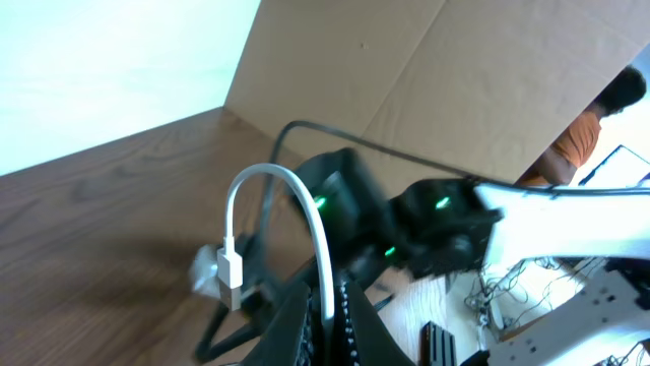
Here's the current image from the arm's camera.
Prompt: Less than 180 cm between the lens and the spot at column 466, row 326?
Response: No

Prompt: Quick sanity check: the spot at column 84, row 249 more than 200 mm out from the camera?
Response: Yes

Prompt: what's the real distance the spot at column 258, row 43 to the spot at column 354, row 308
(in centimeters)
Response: 95.0

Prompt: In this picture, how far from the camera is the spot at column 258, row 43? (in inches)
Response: 35.7

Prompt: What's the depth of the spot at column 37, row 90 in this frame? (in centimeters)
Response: 46.0

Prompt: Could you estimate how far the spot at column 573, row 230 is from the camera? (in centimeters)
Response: 28.0

